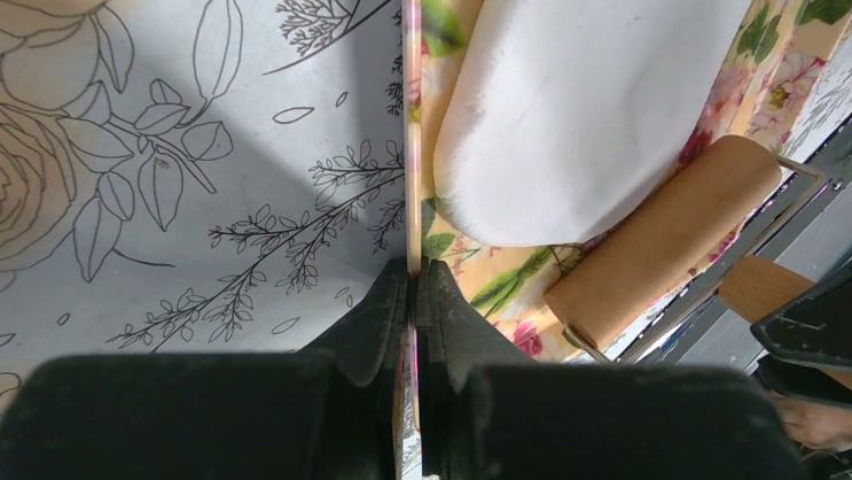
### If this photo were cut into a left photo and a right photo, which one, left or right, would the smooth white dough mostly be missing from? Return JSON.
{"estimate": "left"}

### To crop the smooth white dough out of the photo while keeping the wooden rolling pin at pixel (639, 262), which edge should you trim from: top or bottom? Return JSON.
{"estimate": "top"}

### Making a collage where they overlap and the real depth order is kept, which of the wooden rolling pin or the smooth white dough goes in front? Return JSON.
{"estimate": "the smooth white dough"}

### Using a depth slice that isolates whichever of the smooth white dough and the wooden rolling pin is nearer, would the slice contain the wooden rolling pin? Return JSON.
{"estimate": "no"}

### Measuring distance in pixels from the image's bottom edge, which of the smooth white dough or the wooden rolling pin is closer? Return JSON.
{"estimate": "the wooden rolling pin"}

